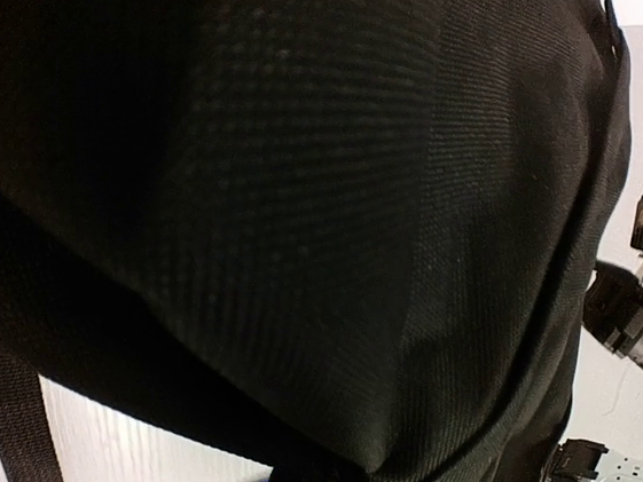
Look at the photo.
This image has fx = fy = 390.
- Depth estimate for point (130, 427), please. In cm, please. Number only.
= 15.0
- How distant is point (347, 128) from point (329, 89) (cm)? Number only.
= 0.8
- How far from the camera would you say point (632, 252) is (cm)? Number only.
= 56.4
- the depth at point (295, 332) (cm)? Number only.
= 7.0
